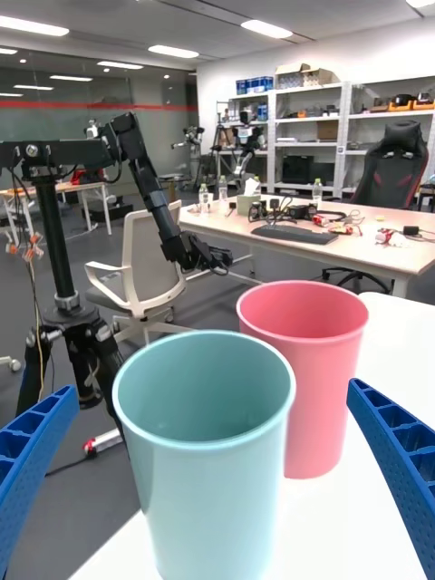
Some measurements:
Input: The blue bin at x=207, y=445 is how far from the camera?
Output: 0.26 m.
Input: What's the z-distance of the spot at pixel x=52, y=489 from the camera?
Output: 1.39 m.
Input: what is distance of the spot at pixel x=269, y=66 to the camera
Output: 6.89 m.
